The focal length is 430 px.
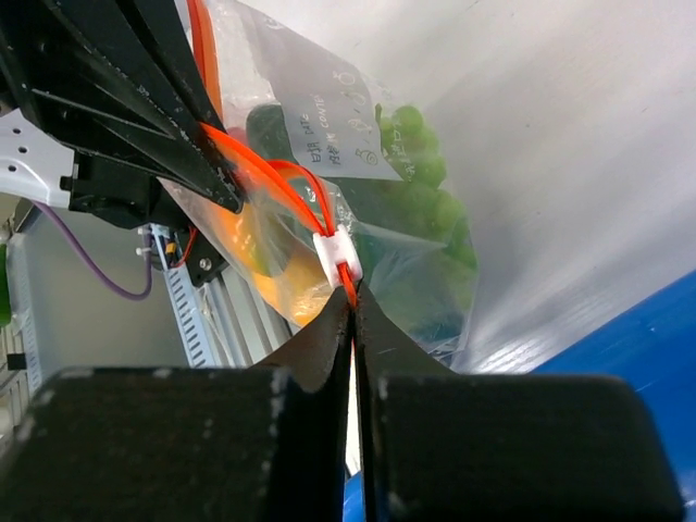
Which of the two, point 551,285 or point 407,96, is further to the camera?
point 407,96

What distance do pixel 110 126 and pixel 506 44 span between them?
12.70 inches

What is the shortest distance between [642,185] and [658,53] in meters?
0.098

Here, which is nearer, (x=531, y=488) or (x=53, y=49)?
(x=531, y=488)

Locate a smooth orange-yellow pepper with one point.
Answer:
(272, 265)

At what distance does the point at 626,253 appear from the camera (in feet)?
0.942

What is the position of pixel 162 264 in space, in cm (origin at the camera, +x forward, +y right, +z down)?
(52.6, -25.1, 1.5)

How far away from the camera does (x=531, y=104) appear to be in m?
0.340

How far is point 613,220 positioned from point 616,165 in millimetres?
41

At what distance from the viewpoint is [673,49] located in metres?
0.295

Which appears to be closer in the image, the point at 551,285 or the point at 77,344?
the point at 551,285

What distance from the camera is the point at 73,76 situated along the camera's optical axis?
0.501 feet

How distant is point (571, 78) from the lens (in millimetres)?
327

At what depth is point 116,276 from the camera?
0.599 meters

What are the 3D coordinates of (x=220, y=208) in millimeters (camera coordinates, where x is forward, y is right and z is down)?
(194, -65, -21)

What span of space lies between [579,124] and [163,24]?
0.296 m

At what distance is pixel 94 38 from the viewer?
129mm

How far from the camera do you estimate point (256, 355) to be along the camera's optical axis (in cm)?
44.2
